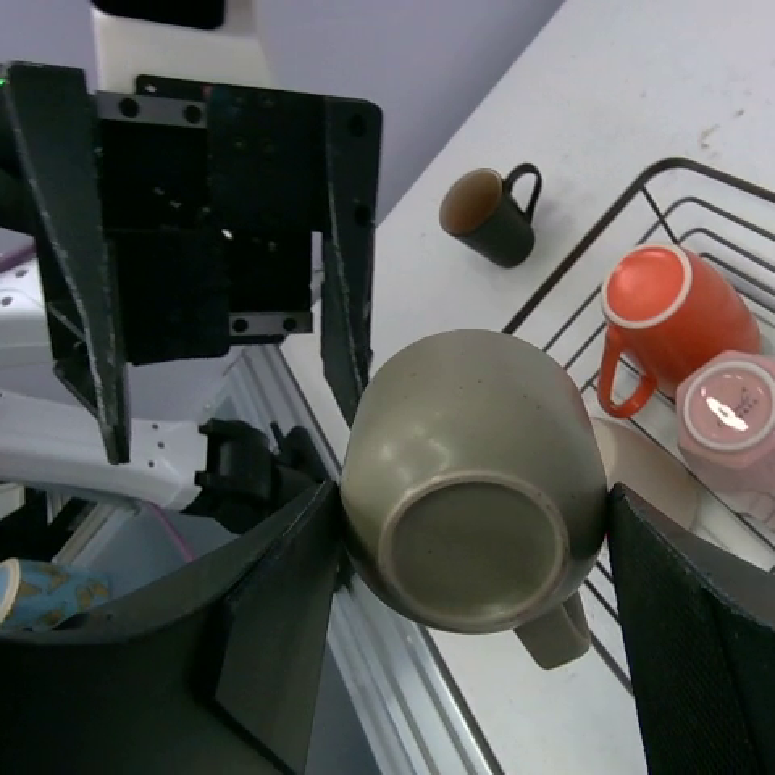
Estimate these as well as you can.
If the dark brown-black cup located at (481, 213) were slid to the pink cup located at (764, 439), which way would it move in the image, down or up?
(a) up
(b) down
b

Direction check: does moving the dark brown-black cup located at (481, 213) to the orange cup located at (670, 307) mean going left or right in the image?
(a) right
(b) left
a

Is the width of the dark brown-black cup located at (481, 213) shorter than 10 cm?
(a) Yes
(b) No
a

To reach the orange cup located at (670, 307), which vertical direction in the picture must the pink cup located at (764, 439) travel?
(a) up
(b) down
a

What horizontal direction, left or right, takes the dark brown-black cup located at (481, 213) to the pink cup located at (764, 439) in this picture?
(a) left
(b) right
b

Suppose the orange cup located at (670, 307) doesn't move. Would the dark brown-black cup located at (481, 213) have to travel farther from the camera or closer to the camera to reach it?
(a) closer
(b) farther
a

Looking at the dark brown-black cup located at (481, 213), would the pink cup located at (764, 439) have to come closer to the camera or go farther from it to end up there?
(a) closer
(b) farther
b

